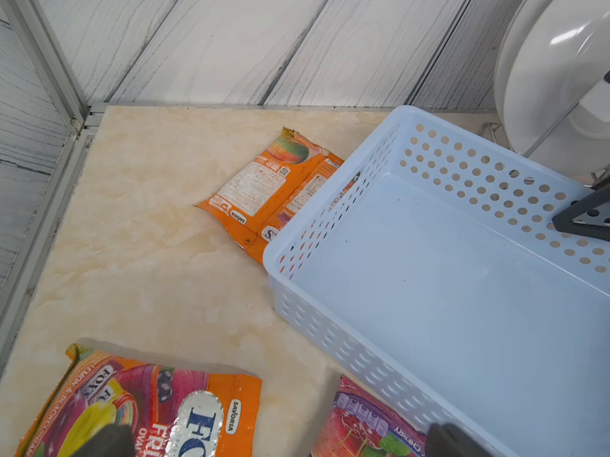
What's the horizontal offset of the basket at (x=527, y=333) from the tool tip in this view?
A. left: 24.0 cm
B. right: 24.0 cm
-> B
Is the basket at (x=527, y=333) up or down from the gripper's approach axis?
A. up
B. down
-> B
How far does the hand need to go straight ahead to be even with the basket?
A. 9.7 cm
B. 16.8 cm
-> B
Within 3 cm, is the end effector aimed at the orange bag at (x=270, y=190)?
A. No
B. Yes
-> B
